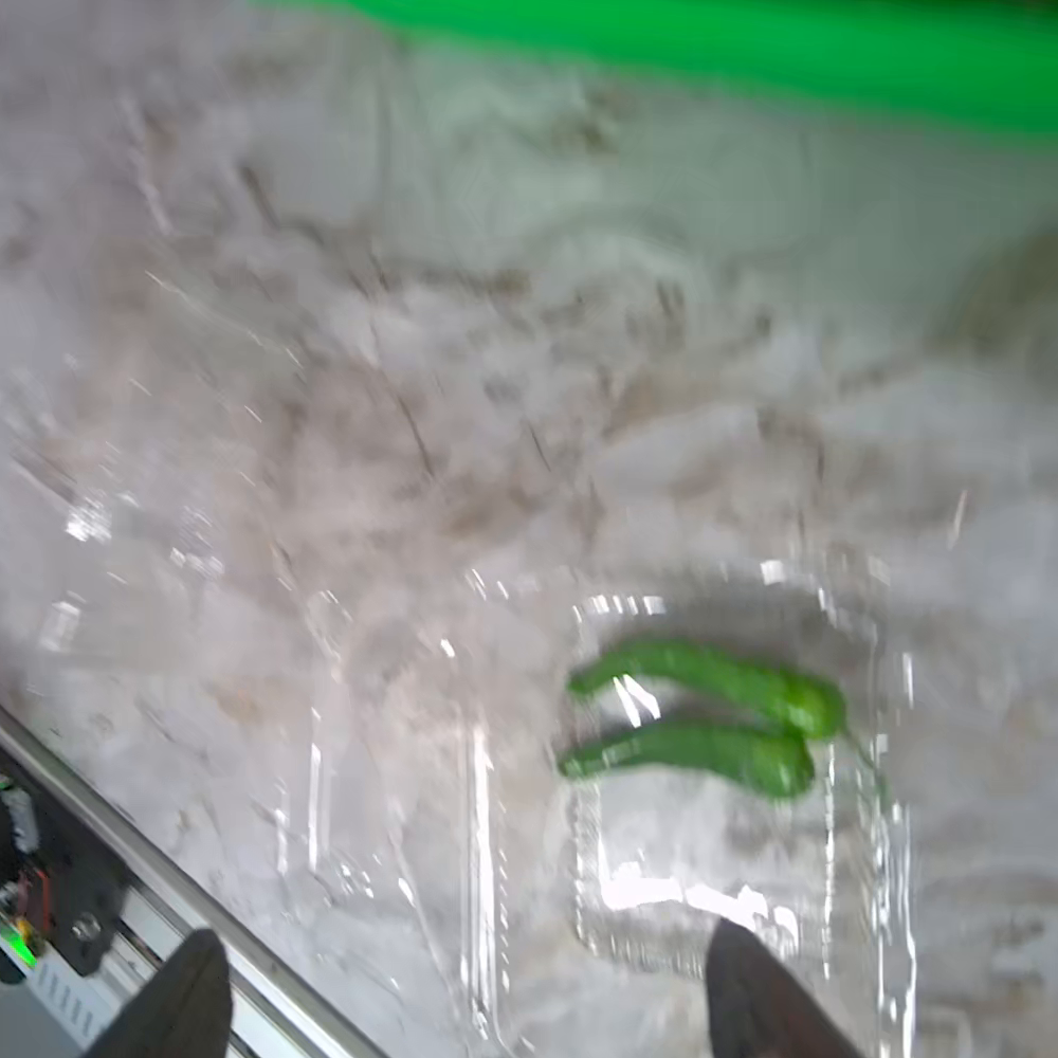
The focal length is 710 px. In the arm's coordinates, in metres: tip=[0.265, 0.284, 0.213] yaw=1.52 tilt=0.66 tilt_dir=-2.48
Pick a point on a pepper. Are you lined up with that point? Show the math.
Pepper: pixel (762, 761)
Going straight down, the gripper lands at: (701, 720)
Error right in the picture ~ 0.022 m
Error up in the picture ~ -0.005 m
Picture right, in the arm's axes = (cos(yaw), sin(yaw)) = (cos(1.52), sin(1.52)) = (0.051, 0.999)
Picture up, in the arm's axes = (-sin(yaw), cos(yaw)) = (-0.999, 0.051)
Move = error right * picture right + error up * picture up = 0.022 * (0.051, 0.999) + (-0.005) * (-0.999, 0.051) = (0.006, 0.022) m
Goal = tip + move = (0.265, 0.284) + (0.006, 0.022) = (0.271, 0.306) m
Distance to move = sqrt(0.006**2 + 0.022**2) = 0.023 m
Lined up (within 0.02 m)? 0.023 >= 0.02, so no
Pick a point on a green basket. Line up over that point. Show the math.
Green basket: pixel (839, 47)
Going straight down, the gripper lands at: (701, 720)
Error right in the picture ~ 0.045 m
Error up in the picture ~ 0.166 m
Picture right, in the arm's axes = (cos(yaw), sin(yaw)) = (cos(1.52), sin(1.52)) = (0.051, 0.999)
Picture up, in the arm's axes = (-sin(yaw), cos(yaw)) = (-0.999, 0.051)
Move = error right * picture right + error up * picture up = 0.045 * (0.051, 0.999) + 0.166 * (-0.999, 0.051) = (-0.164, 0.053) m
Goal = tip + move = (0.265, 0.284) + (-0.164, 0.053) = (0.101, 0.337) m
Distance to move = sqrt((-0.164)**2 + 0.053**2) = 0.172 m
Lined up before the move (within 0.02 m)? 0.172 >= 0.02, so no
